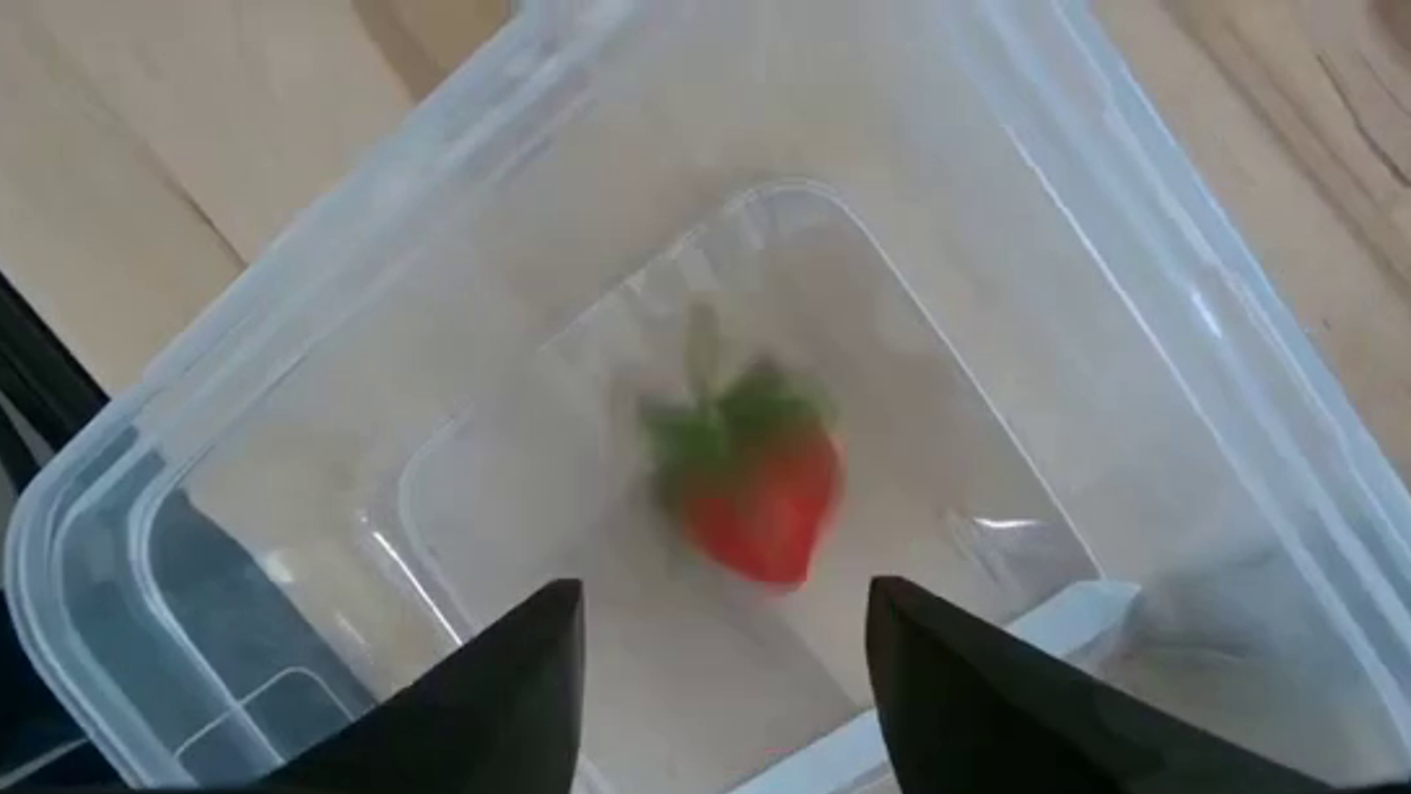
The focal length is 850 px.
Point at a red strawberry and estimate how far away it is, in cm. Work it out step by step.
Location: (748, 463)
Opposite edges: (649, 402), (834, 502)
Apparent span = sqrt((834 - 649)^2 + (502 - 402)^2) = 210 px
Physical span ≈ 4.4 cm
Depth = focal length * physical span / apparent span = 850 * 4.4 / 210 = 17.8 cm
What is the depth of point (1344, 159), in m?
0.146
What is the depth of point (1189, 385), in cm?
15.9
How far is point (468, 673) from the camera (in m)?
0.078
